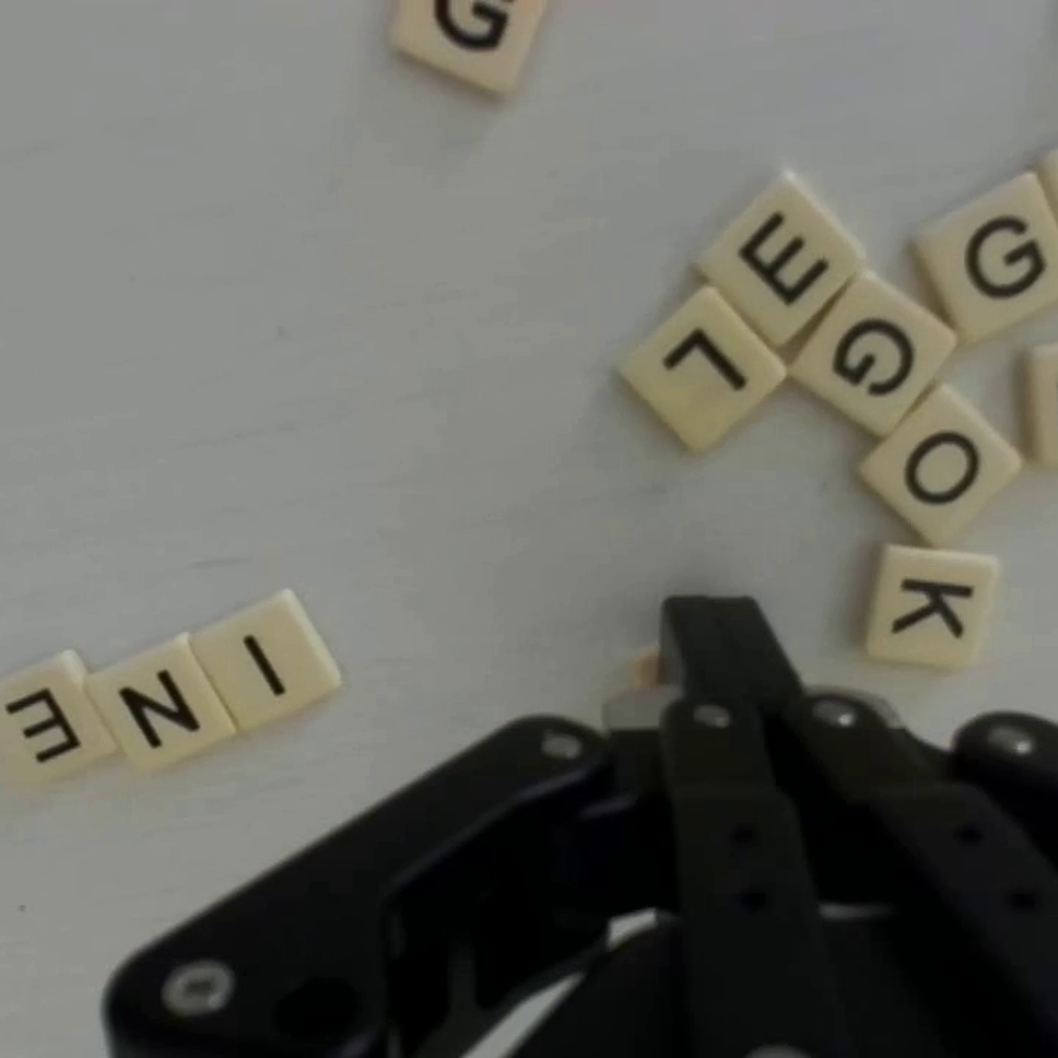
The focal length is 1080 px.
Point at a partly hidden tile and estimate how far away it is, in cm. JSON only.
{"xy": [879, 347], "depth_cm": 15.9}
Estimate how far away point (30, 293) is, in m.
0.161
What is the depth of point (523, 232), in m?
0.158
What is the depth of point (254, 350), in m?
0.163
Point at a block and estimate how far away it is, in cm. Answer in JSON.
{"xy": [938, 468], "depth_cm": 16.4}
